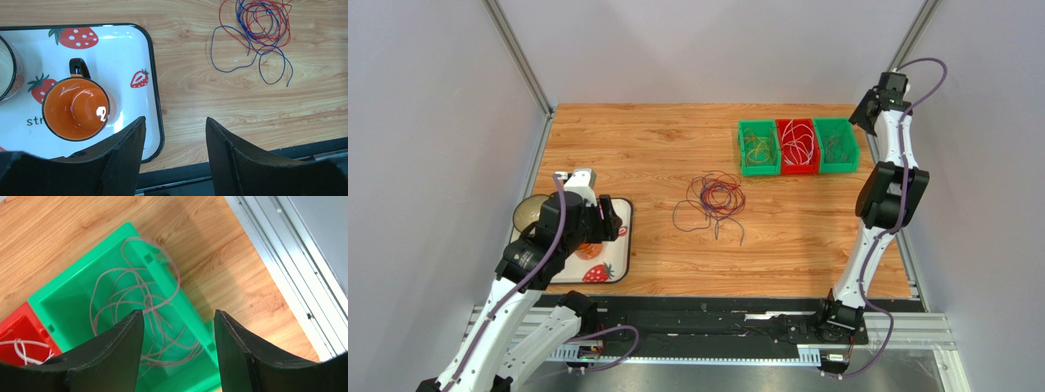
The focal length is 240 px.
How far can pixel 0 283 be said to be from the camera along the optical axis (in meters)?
0.315

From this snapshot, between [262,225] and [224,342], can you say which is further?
[262,225]

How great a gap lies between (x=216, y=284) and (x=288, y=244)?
0.105 metres

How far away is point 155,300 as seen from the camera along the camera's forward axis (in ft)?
0.911

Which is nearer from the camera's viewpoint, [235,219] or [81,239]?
[235,219]

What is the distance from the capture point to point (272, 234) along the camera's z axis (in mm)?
265

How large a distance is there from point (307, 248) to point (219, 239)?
0.386 ft

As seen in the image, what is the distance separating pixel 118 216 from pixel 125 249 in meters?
0.058

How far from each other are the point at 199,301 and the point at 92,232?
0.150m

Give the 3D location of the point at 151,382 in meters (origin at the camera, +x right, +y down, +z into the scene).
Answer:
(-0.027, 0.106, 0.291)

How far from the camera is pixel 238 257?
0.845ft

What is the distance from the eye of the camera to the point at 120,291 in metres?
0.283

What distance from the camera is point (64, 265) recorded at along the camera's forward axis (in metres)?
0.296

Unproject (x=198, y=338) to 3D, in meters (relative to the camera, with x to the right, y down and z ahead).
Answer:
(0.020, 0.036, 0.196)

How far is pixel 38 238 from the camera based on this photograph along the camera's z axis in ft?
0.973

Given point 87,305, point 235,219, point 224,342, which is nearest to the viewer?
point 224,342

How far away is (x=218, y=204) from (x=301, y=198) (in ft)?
0.320

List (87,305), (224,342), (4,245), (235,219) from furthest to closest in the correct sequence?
(4,245) → (87,305) → (235,219) → (224,342)

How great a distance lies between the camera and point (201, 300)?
271mm

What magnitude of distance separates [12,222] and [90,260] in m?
0.175

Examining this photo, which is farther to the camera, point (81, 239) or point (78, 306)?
point (81, 239)

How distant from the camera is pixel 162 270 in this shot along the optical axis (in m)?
0.195

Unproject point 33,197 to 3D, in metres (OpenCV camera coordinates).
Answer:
(-0.172, -0.117, 0.290)
